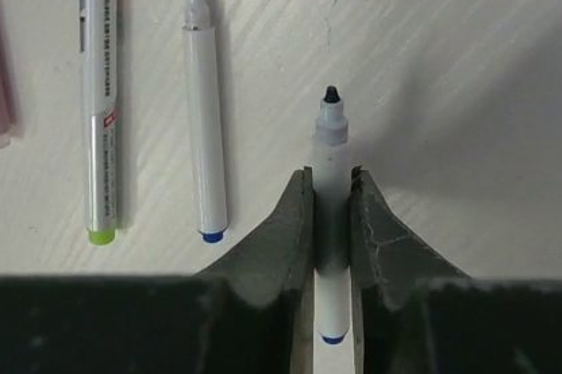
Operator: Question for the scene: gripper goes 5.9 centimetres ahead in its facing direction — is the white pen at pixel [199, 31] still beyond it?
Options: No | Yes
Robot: No
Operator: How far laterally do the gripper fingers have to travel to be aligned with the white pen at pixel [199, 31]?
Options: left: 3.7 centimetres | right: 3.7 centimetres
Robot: left: 3.7 centimetres
